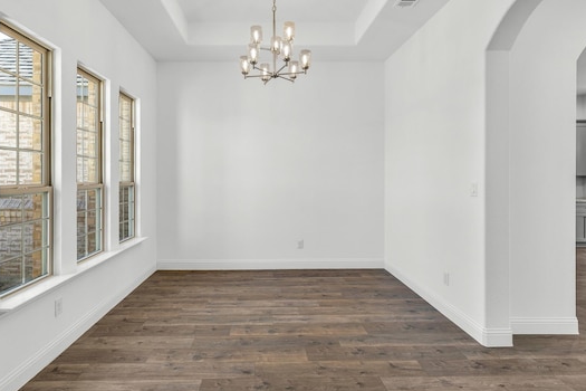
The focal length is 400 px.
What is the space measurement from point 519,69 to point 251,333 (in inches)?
122

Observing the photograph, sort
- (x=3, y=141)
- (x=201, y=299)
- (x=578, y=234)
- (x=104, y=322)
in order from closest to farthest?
1. (x=3, y=141)
2. (x=104, y=322)
3. (x=201, y=299)
4. (x=578, y=234)

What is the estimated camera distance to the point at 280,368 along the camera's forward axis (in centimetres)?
277

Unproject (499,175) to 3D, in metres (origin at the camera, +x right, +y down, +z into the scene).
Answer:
(1.61, -0.16, 3.22)

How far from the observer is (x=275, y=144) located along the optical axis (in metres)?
5.73

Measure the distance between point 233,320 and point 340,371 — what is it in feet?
4.25

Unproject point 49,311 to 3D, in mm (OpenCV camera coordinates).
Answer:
(-1741, 826, 2742)

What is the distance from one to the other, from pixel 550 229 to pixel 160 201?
182 inches

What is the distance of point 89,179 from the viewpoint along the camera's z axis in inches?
144

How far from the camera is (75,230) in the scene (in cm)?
317

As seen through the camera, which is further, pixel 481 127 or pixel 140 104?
pixel 140 104

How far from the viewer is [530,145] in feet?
10.9

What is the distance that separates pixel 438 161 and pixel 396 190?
4.37ft

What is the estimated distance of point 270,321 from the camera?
12.1ft

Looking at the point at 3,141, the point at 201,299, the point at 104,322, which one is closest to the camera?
the point at 3,141

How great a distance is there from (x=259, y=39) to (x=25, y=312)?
275 cm

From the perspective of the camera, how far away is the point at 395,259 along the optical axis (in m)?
5.45

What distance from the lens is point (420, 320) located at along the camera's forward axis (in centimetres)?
378

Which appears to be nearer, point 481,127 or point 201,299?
point 481,127

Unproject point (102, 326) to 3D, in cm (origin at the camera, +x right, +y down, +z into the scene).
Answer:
(-170, 117, 344)

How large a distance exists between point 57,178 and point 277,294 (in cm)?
262

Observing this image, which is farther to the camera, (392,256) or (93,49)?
(392,256)

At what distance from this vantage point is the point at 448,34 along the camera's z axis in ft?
12.4
